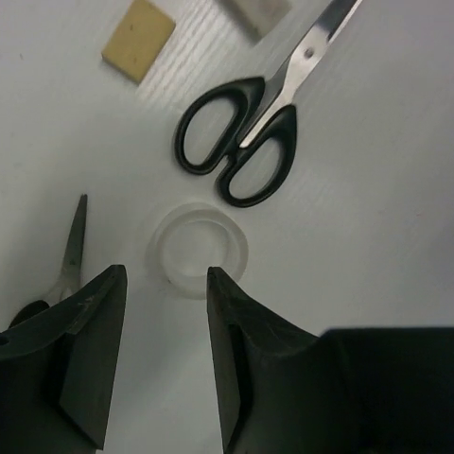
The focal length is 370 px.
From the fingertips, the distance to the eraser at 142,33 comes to one hundred ten millimetres.
